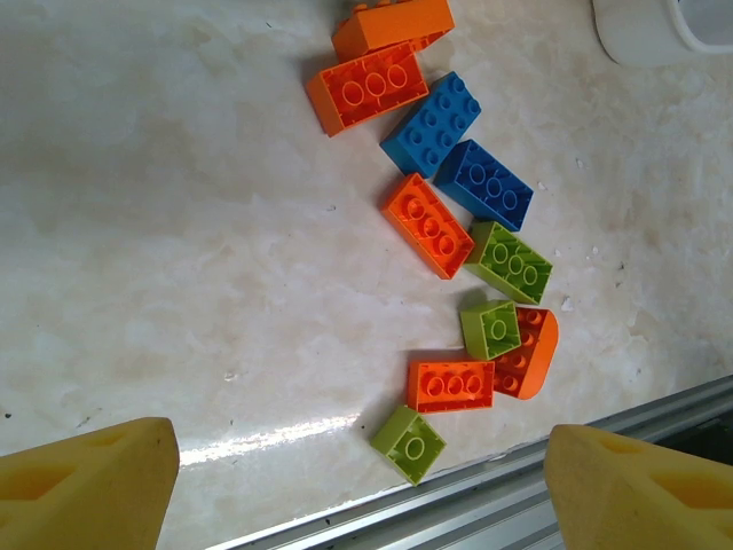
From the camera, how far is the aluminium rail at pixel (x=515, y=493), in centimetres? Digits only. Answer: 33.8
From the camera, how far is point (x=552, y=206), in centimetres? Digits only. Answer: 35.0
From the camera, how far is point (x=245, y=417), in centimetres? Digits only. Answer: 23.8
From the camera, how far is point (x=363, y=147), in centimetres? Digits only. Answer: 26.9
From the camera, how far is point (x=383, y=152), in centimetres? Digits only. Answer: 27.5
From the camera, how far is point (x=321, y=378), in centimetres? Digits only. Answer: 25.9
